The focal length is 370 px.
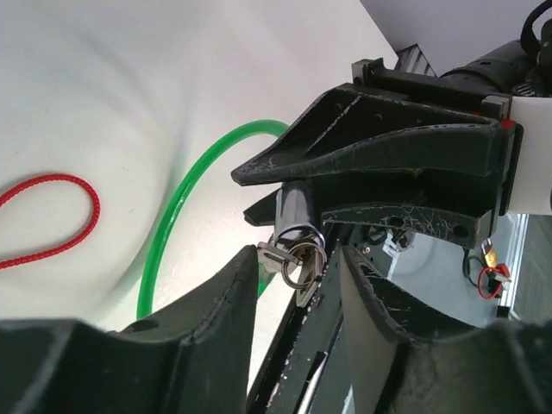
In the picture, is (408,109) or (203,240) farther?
(203,240)

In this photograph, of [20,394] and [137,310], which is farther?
[137,310]

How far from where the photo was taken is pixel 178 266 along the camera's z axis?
1.211 ft

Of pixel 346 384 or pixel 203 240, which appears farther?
pixel 346 384

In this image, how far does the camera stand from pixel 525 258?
87.1cm

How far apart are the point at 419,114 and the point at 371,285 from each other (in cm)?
10.5

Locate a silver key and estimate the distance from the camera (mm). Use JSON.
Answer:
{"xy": [285, 257], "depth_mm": 140}

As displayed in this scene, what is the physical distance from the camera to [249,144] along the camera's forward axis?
16.83 inches

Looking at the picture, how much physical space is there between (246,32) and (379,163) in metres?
0.334

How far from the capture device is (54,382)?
3.3 cm

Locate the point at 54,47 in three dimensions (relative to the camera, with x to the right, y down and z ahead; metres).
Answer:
(-0.184, -0.133, 0.321)

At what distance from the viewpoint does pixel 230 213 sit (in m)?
0.407

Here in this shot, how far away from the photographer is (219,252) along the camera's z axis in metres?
0.395

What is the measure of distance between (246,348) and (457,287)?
67.4cm

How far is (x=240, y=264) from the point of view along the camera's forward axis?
4.65 inches

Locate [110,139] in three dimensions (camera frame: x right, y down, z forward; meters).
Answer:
(-0.146, -0.060, 0.341)

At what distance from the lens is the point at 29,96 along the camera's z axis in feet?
1.010

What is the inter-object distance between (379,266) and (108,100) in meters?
0.406
